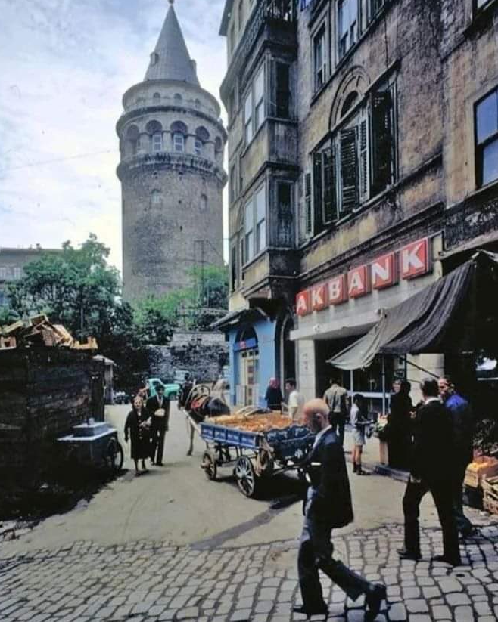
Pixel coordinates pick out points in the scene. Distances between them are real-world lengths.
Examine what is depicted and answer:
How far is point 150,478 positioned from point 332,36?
13.9 metres

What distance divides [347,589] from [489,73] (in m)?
8.96

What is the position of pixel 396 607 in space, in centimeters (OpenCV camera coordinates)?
(130, 262, 413)

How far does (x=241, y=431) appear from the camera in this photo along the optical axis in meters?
8.34

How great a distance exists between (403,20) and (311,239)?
20.9ft

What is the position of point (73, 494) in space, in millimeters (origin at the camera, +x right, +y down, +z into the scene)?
(-3358, 3525, 8937)

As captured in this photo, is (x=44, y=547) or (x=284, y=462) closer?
(x=44, y=547)

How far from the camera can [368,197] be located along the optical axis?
1253 centimetres

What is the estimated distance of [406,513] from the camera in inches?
200

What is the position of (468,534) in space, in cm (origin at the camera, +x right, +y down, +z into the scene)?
(261, 267, 558)

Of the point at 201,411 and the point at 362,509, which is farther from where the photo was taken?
the point at 201,411

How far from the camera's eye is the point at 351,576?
156 inches

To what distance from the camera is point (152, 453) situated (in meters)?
10.9

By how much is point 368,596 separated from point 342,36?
15.1m

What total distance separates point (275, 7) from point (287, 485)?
1725 centimetres

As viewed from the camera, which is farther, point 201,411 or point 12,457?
point 201,411

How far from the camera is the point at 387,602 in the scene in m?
4.21

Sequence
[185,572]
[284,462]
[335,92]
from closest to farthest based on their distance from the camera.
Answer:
[185,572] < [284,462] < [335,92]

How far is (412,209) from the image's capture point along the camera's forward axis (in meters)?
10.9

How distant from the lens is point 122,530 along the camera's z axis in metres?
6.91

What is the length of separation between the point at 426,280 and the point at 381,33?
6825 mm

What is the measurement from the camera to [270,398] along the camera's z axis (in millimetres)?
13807

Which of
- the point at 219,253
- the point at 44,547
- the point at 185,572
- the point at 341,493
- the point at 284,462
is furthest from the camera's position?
the point at 219,253
